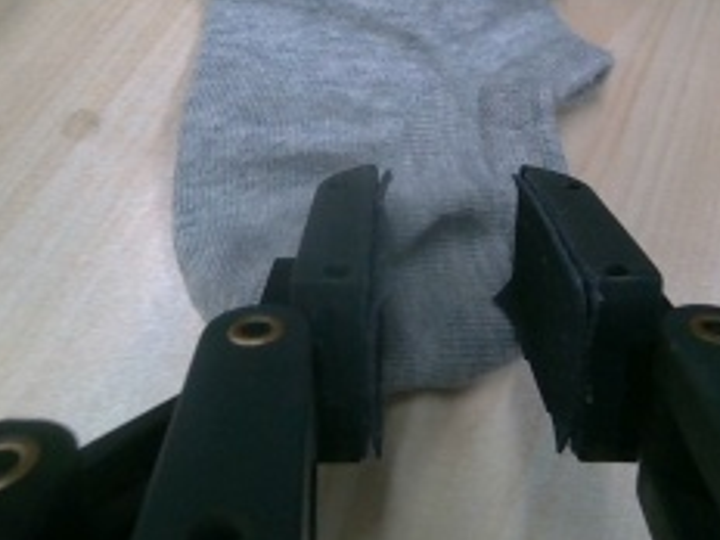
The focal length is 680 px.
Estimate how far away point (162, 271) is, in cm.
10.5
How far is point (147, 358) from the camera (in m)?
0.102
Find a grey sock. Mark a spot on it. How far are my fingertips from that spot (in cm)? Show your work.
Where the fingertips would meet: at (443, 224), depth: about 11.4 cm
Grey sock: at (395, 60), depth: about 11.5 cm
Forward = object depth - fingertip depth = 11.5 - 11.4 = 0.1 cm
Right of the fingertips: about -0.8 cm
Down from the fingertips: about -2.8 cm
Distance = sqrt(forward^2 + right^2 + down^2) = sqrt(0.1^2 + (-0.8)^2 + (-2.8)^2) = 2.9 cm
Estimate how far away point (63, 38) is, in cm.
12.5
